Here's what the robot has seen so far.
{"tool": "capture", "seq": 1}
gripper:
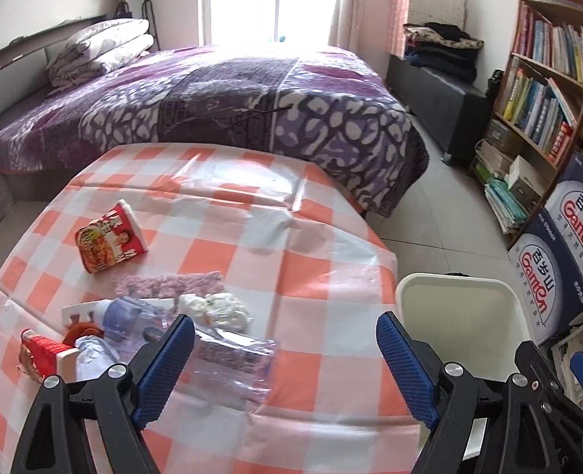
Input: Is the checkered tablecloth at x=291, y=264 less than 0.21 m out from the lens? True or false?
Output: false
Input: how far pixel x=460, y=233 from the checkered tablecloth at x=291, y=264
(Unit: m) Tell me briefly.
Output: roughly 0.734 m
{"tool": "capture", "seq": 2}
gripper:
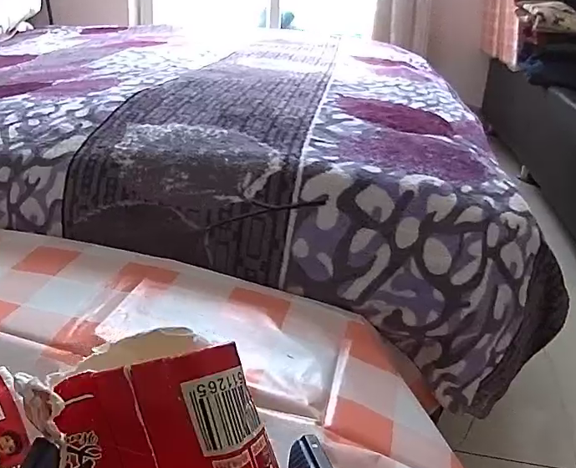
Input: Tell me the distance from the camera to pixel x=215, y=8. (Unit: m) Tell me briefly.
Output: Estimated at 2.495 m.
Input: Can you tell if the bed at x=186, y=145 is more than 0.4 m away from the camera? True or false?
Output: true
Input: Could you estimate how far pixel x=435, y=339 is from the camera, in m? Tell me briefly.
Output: The depth is 0.509 m.
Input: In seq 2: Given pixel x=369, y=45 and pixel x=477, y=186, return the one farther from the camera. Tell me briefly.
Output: Pixel x=369, y=45 is further away.
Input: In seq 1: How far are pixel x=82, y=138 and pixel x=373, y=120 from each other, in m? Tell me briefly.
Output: 0.725 m
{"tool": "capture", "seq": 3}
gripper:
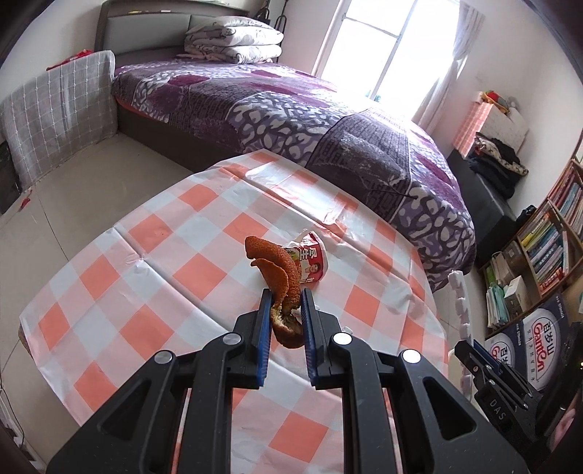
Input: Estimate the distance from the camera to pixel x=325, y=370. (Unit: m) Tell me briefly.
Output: I'd say 0.064 m.
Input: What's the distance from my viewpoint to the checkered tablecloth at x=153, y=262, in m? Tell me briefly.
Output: Roughly 0.277 m.
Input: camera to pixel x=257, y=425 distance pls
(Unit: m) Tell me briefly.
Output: The camera is 0.189 m from pixel x=257, y=425.
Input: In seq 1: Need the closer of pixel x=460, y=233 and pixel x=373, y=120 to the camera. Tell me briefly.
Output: I'd say pixel x=373, y=120.
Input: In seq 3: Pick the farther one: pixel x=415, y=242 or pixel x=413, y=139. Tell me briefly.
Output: That would be pixel x=413, y=139.
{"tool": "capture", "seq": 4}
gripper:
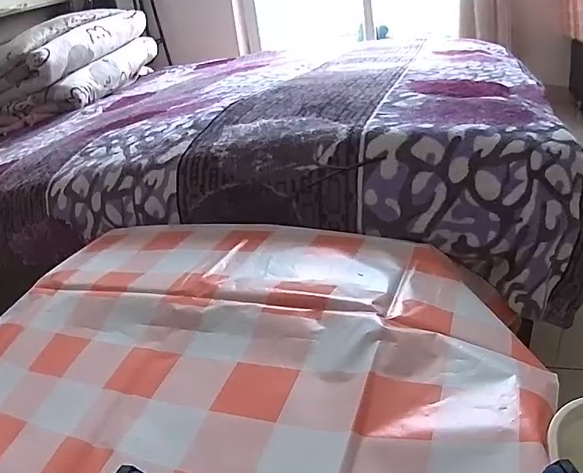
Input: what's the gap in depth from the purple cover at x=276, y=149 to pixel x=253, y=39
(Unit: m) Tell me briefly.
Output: 2.043 m behind.
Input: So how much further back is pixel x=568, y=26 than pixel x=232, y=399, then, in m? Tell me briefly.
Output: 1.543 m behind.
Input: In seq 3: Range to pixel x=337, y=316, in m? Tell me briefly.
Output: Estimated at 0.310 m.
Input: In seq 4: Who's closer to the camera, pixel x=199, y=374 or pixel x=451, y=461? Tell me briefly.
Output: Pixel x=451, y=461, I think.
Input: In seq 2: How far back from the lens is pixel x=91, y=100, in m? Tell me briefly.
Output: The camera is 0.695 m from pixel x=91, y=100.
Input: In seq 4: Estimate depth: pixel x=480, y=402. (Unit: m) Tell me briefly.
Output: Approximately 0.295 m.
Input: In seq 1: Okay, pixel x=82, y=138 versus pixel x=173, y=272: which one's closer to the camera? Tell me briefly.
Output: Pixel x=173, y=272, I think.
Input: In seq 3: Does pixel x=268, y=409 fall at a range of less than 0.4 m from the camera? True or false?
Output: true
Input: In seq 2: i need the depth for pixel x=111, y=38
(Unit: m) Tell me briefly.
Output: Its depth is about 1.496 m.
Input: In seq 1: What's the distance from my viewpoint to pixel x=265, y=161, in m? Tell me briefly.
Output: Estimated at 0.435 m.
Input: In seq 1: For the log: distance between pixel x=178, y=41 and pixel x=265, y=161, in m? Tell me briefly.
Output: Somewhere around 2.553 m.
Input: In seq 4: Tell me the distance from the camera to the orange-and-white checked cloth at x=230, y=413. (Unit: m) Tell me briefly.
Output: Maybe 0.334 m.
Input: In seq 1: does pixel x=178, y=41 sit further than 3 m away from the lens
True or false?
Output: false
